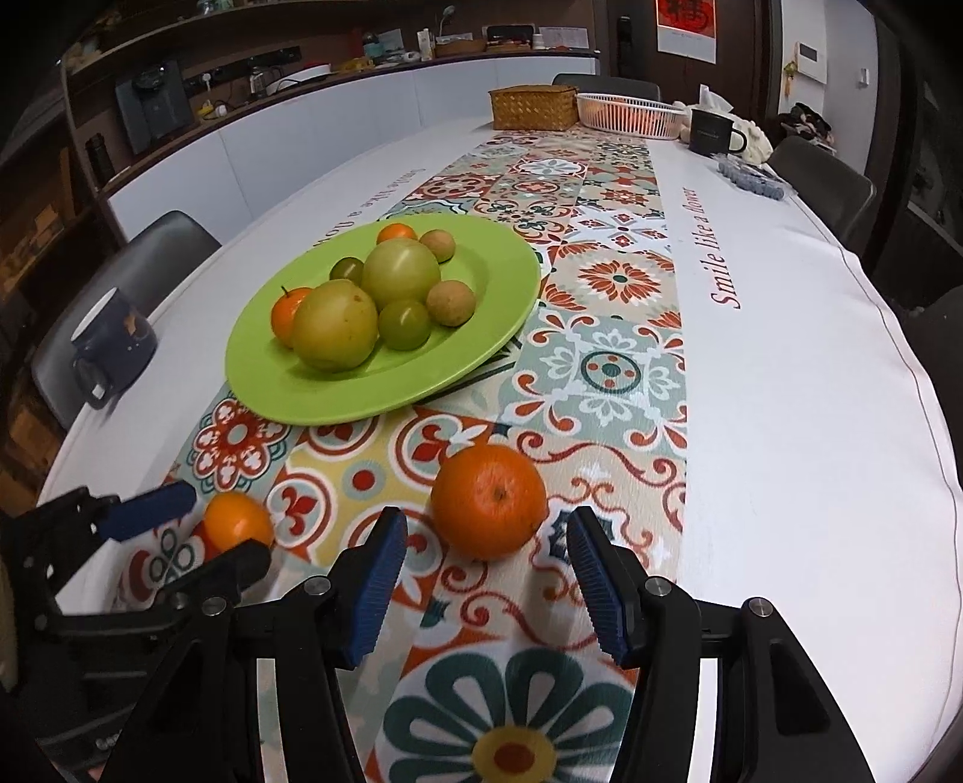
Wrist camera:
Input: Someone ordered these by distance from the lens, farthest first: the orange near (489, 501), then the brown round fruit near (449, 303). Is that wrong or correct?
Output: wrong
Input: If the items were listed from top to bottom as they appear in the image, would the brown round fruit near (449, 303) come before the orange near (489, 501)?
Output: yes
